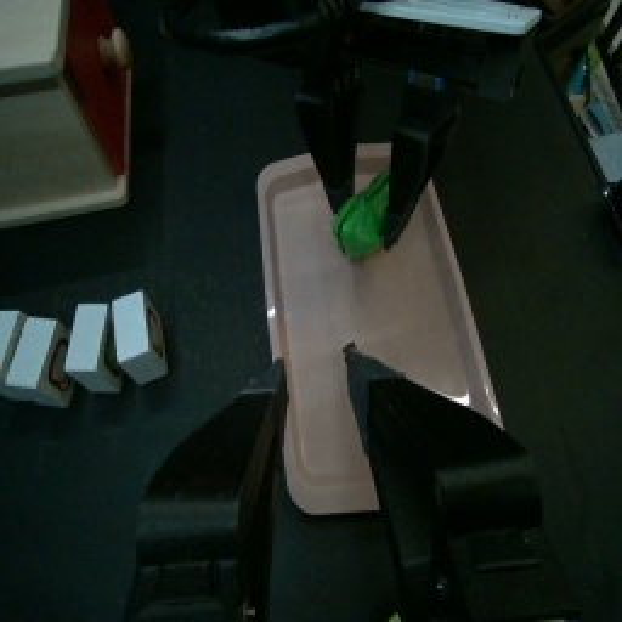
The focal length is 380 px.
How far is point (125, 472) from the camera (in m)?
0.284
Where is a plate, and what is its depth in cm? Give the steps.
Pixel: (426, 329)
Edges: (269, 341), (472, 317)
Size in pixels = sqrt((472 - 269)^2 + (341 - 317)^2) = 204 px
Physical size ≈ 16.1 cm
Depth = focal length * physical size / size in pixels = 380 * 16.1 / 204 = 30.0 cm
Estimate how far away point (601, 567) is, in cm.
26.1
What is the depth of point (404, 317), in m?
0.317
